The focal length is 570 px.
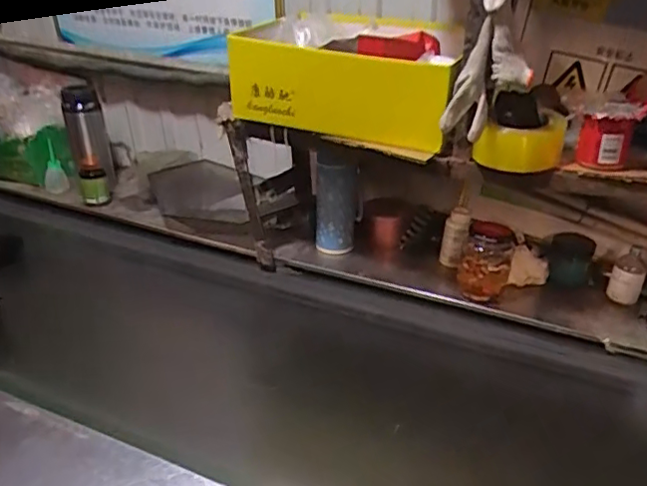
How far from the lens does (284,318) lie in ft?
3.253

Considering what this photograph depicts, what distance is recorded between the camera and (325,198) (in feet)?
3.463

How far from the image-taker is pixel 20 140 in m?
1.263

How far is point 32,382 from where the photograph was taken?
31.51 inches

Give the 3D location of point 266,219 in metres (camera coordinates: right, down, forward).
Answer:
(-0.109, -0.046, 1.124)

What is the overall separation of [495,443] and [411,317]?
0.272 metres

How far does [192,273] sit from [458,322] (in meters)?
0.483

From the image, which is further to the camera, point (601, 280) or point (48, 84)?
point (48, 84)

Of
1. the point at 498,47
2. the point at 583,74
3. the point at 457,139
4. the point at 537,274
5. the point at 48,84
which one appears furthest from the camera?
the point at 48,84

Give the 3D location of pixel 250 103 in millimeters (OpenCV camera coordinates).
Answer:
(-108, -210, 885)

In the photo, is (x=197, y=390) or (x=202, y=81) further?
(x=202, y=81)

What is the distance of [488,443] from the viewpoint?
0.694m

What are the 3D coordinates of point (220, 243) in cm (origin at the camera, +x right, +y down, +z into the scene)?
(-19.5, 0.3, 111.6)

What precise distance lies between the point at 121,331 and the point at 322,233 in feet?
1.416

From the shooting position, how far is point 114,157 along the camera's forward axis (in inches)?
55.64

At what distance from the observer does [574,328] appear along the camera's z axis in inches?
34.74

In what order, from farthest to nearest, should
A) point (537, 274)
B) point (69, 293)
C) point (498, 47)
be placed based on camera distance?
1. point (69, 293)
2. point (537, 274)
3. point (498, 47)

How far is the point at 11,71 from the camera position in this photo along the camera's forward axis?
1333 millimetres

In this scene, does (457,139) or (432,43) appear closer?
(457,139)

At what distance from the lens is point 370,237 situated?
43.92 inches

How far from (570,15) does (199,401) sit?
0.933 meters

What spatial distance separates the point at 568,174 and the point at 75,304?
2.994ft

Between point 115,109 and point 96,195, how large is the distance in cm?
18.3
